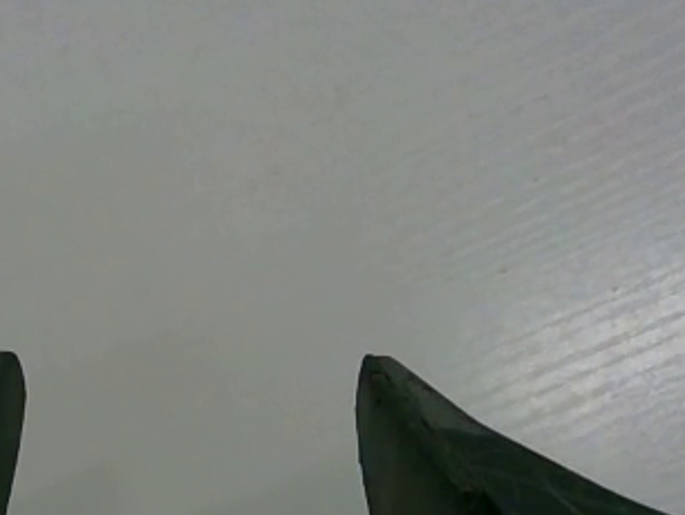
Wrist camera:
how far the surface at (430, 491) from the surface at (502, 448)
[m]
Roughly 0.010 meters.
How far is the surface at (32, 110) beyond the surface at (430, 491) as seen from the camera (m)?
0.165 meters behind.
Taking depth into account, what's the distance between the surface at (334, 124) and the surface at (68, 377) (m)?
Just about 0.105 meters.
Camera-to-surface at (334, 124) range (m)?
Its depth is about 0.253 meters.
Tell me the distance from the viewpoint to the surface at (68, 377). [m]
Roughly 0.240 meters.
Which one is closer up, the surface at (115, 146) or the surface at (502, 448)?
The surface at (502, 448) is closest.
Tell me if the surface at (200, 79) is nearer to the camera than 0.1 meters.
no
